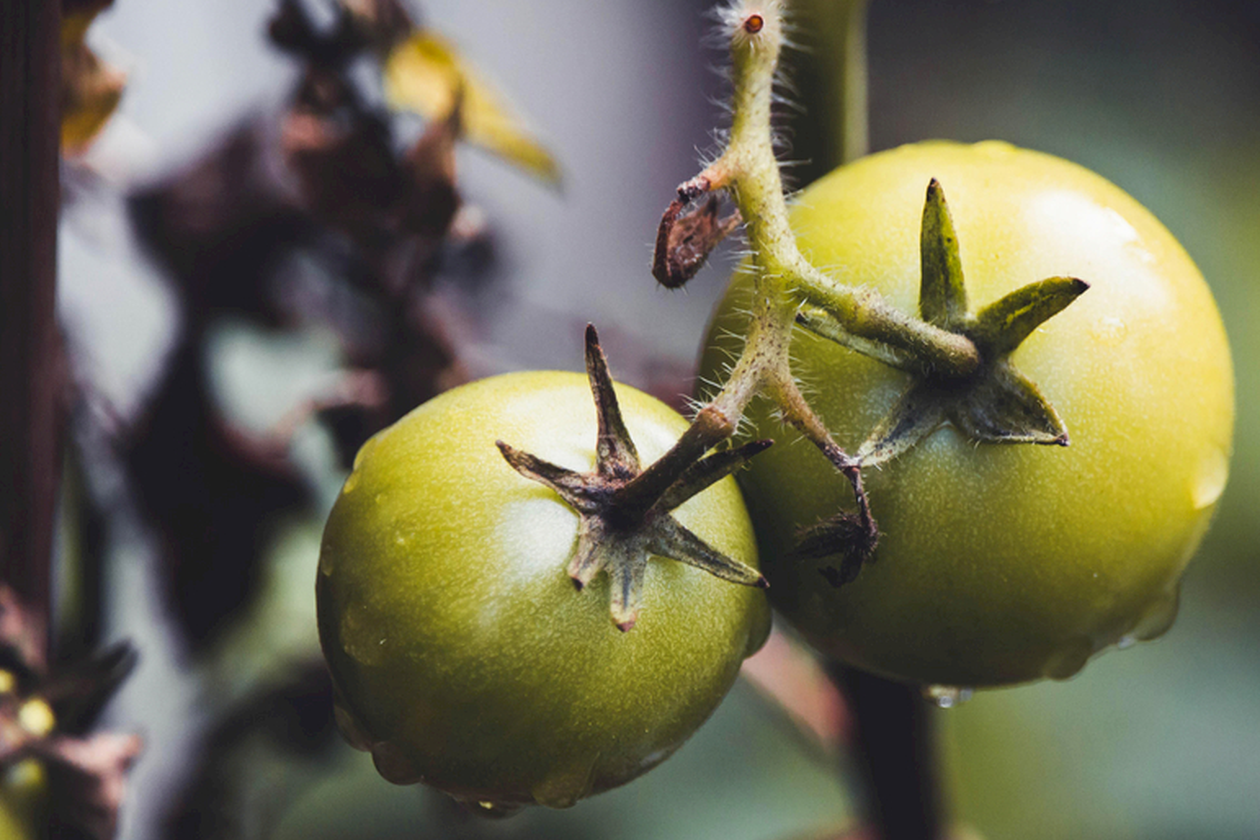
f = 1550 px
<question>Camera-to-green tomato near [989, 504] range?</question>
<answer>15.8 cm from the camera.</answer>
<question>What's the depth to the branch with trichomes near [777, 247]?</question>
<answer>It's 15.2 cm away.</answer>
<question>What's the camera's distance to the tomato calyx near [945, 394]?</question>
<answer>Approximately 15.7 cm.</answer>
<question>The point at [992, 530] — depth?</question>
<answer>Roughly 15.8 cm.</answer>
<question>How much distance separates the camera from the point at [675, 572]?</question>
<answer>Depth: 15.1 cm.</answer>
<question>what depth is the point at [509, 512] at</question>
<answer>Roughly 14.9 cm.</answer>
